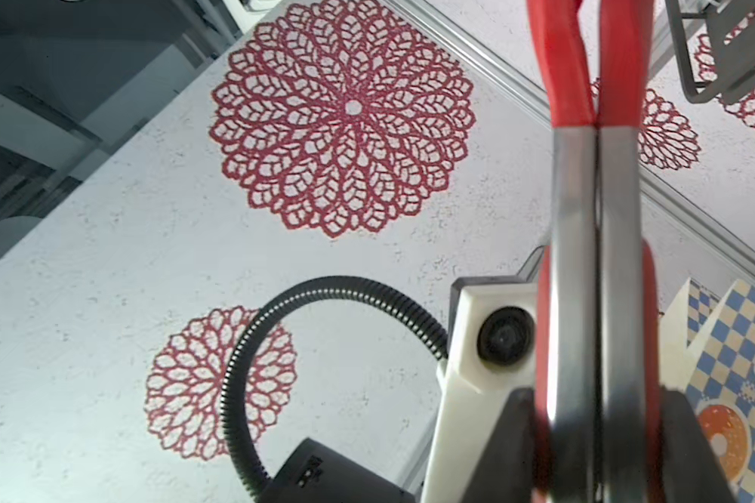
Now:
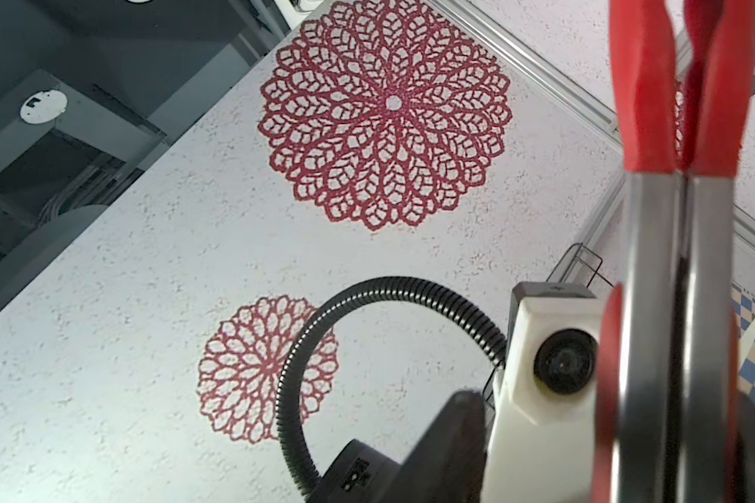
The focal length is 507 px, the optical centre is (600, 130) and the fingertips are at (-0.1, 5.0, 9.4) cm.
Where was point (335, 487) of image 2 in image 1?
[288, 484]
